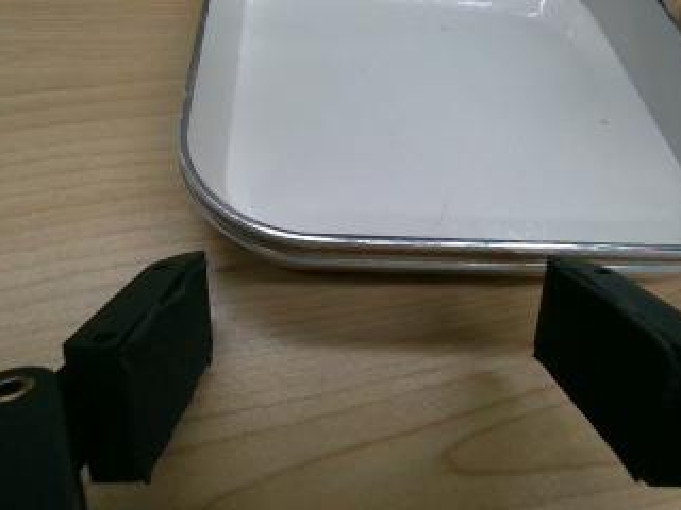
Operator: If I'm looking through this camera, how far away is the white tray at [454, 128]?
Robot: 14.2 centimeters
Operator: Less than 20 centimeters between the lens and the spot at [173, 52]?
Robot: yep
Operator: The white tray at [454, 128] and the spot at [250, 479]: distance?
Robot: 11.1 centimeters
